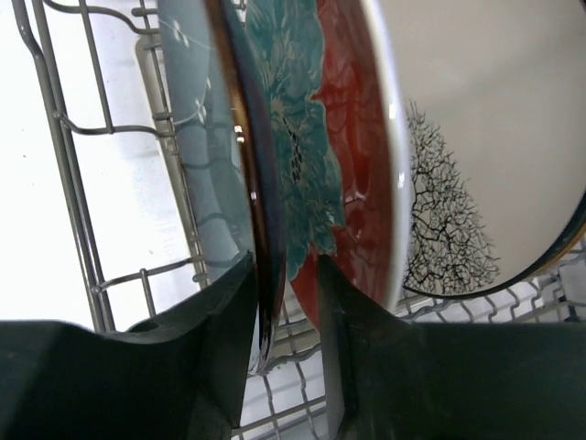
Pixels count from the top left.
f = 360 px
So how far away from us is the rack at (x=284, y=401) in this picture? 30.6 centimetres
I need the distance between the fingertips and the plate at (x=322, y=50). 10.2 centimetres
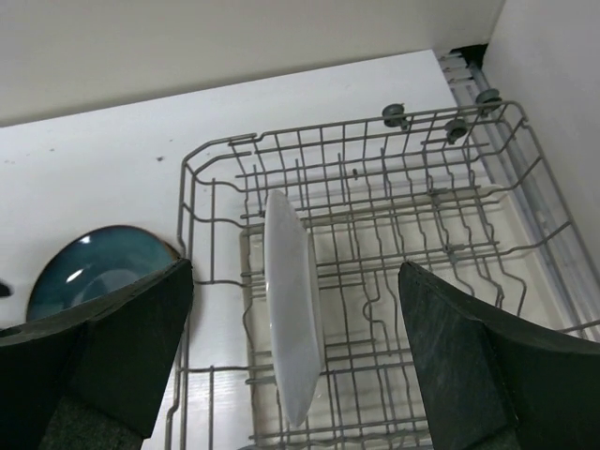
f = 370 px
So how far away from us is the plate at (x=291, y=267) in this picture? 28.1 centimetres
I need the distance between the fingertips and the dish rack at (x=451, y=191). 41.6 centimetres
